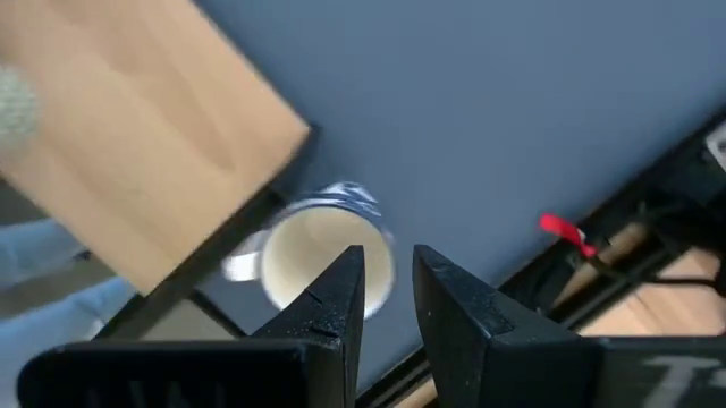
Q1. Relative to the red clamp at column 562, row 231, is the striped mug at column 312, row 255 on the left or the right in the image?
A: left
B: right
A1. A

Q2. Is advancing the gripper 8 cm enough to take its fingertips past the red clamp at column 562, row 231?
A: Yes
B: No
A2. B

